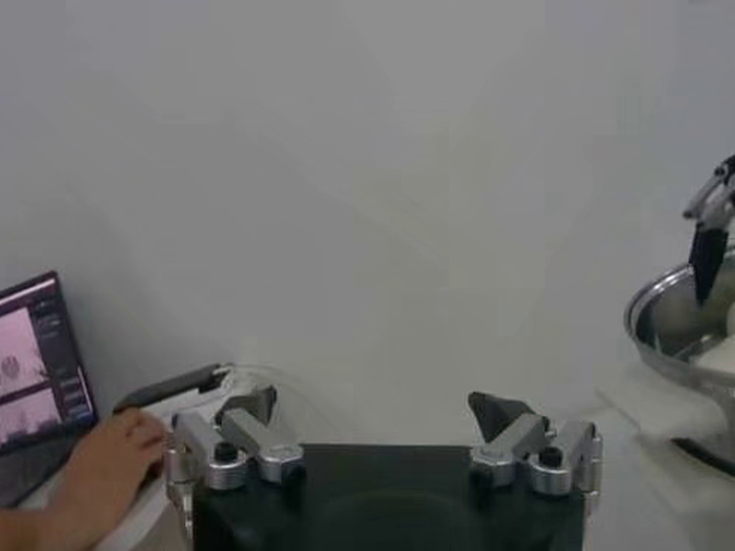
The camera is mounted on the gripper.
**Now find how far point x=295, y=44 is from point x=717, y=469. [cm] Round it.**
62 cm

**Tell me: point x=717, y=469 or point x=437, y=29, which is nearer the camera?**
point x=717, y=469

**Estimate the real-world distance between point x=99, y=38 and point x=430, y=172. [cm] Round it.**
49 cm

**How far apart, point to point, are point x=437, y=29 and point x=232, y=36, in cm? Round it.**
27 cm

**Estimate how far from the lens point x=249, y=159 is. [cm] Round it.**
67 cm

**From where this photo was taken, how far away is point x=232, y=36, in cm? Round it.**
65 cm

